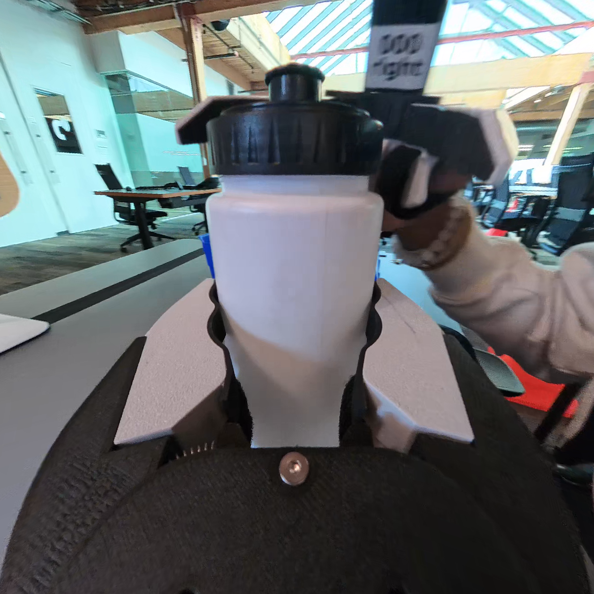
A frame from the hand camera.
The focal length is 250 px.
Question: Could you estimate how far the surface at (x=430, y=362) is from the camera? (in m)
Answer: 0.077m.

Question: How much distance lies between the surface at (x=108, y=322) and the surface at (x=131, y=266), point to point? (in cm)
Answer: 28.6cm.

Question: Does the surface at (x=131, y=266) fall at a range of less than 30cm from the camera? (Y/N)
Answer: N.

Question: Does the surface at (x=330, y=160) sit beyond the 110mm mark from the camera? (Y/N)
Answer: N.

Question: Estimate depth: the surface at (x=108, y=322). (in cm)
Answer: 36.2cm.

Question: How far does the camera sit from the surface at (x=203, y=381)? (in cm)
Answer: 7.1cm.

